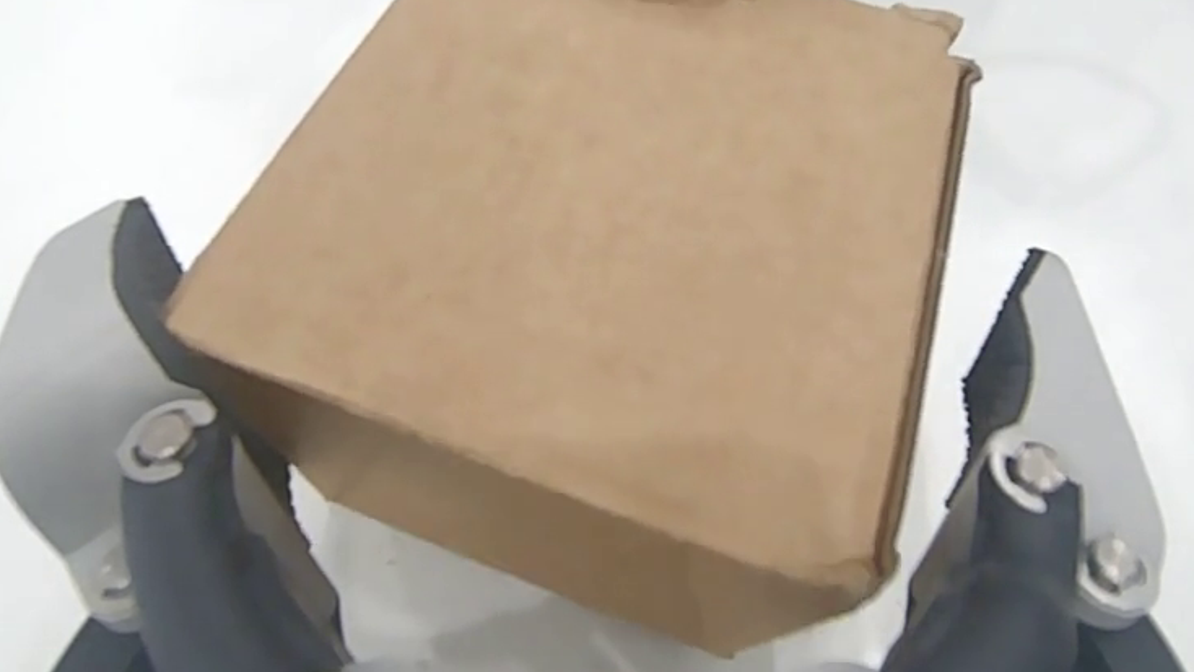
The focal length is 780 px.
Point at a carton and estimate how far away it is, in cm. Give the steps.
Position in the image: (604, 261)
Edges: (242, 200), (926, 355)
Apparent size = sqrt((926 - 242)^2 + (355 - 200)^2) = 701 px
Real size: about 8.5 cm
Distance = focal length * real size / apparent size = 780 * 8.5 / 701 = 9.5 cm
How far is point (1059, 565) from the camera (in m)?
0.072
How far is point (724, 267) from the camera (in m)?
0.095
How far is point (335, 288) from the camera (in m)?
0.090
